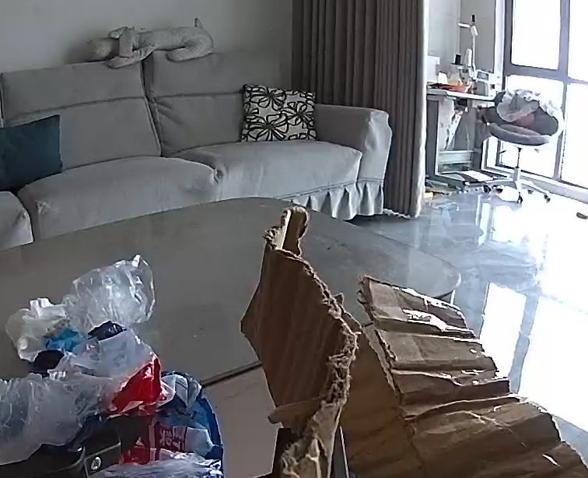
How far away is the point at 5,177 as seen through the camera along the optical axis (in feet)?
5.417

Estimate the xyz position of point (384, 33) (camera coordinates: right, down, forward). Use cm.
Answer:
(46.5, -112.2, 236.6)

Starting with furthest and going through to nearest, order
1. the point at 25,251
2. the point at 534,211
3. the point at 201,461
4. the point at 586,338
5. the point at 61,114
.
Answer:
1. the point at 534,211
2. the point at 61,114
3. the point at 586,338
4. the point at 25,251
5. the point at 201,461

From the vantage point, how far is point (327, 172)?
83.59 inches

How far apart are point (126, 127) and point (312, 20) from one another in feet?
4.446

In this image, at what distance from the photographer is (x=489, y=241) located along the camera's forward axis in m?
2.254

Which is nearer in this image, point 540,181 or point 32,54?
point 32,54

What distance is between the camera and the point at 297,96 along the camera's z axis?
2485mm

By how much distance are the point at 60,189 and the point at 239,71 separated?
1.333 meters

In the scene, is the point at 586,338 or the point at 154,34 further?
the point at 154,34

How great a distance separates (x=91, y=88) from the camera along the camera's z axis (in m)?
2.039

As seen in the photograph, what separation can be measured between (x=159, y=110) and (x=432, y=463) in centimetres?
232.7

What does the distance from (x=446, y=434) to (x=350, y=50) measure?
2.710 metres

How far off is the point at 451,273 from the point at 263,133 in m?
1.795

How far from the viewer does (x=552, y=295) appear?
64.44 inches

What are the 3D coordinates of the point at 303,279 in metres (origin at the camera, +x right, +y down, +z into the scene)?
(0.002, 0.010, 0.117)

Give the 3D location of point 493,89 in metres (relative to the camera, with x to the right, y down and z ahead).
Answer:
(1.580, -1.270, 3.519)

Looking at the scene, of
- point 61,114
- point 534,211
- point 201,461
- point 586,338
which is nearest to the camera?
point 201,461

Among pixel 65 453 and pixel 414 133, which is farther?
pixel 414 133

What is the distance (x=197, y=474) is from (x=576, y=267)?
2.229 metres

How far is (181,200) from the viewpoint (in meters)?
1.717

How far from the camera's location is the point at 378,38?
2.407 metres

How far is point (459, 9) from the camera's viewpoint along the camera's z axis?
3.807 metres
